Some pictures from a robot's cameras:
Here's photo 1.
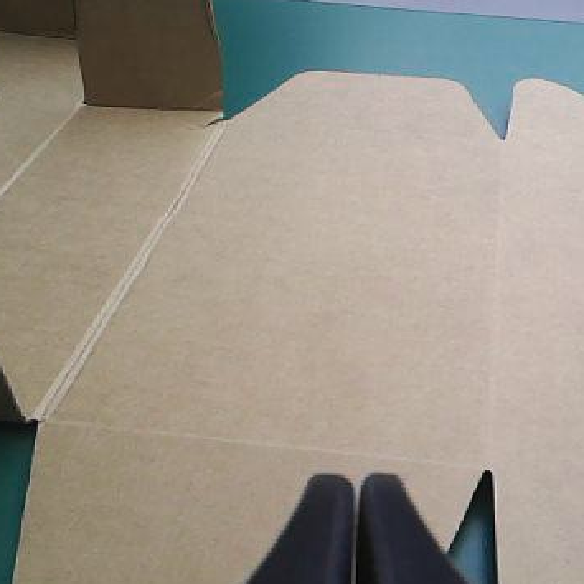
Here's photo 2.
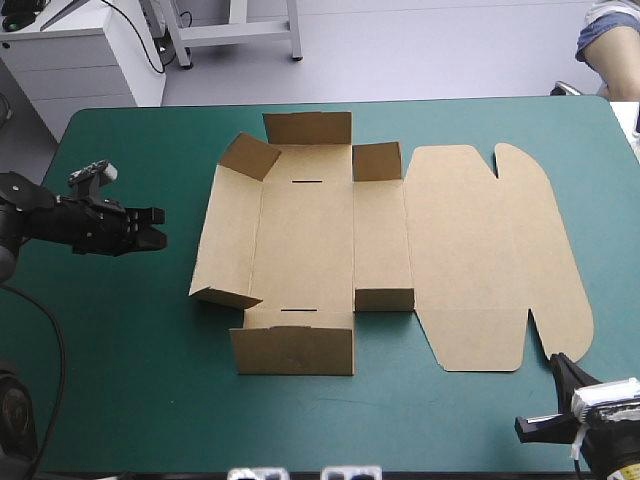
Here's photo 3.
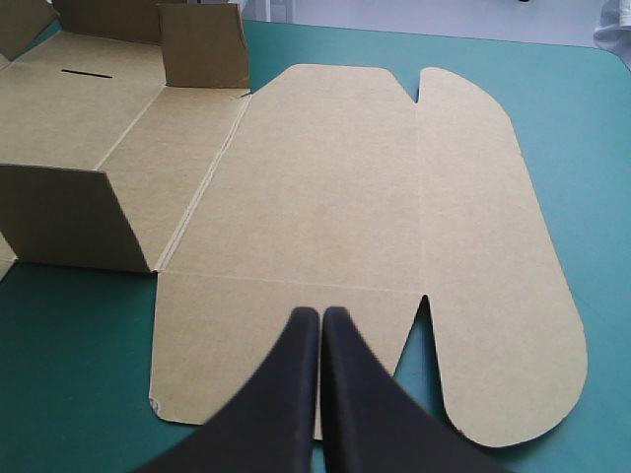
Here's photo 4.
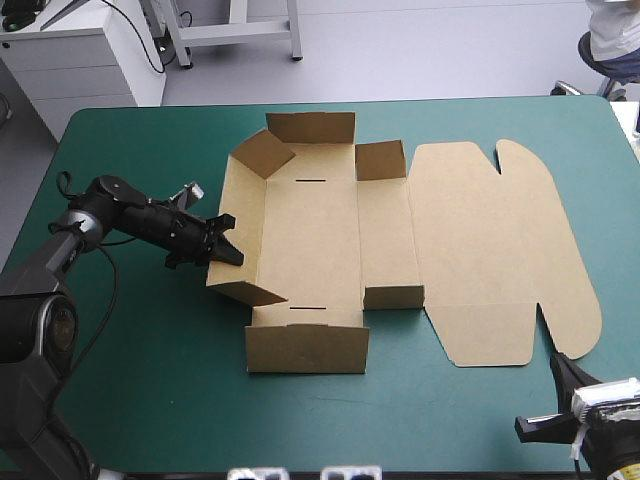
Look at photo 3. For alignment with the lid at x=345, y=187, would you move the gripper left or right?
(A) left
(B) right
B
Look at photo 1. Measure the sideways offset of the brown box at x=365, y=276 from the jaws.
0.8 cm to the right
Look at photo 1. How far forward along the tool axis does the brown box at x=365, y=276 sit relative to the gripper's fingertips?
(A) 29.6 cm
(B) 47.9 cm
A
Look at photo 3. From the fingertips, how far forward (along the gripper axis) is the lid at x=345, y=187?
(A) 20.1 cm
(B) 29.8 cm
B
